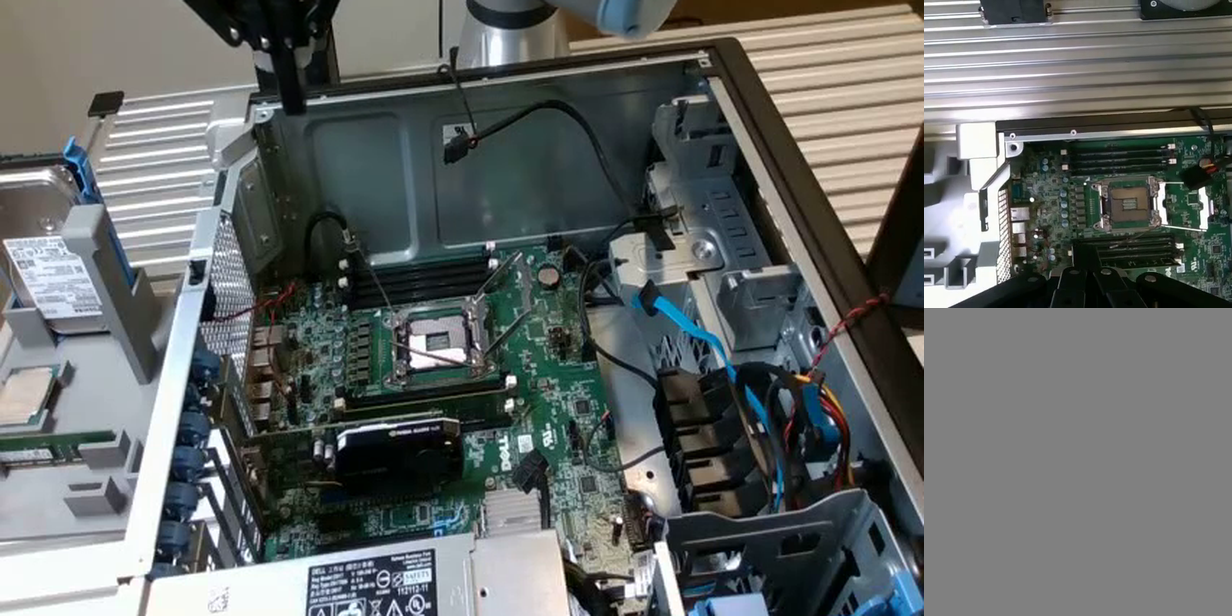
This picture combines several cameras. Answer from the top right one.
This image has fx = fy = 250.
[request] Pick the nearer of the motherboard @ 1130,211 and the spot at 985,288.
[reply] the spot at 985,288
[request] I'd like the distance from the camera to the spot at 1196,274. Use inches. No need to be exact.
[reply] around 14 inches
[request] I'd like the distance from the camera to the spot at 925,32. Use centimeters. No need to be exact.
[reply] around 37 centimeters
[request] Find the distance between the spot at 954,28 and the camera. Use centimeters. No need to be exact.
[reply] around 38 centimeters
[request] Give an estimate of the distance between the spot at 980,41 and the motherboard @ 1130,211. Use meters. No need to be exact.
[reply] around 0.34 meters
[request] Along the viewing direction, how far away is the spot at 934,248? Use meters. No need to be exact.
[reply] around 0.34 meters
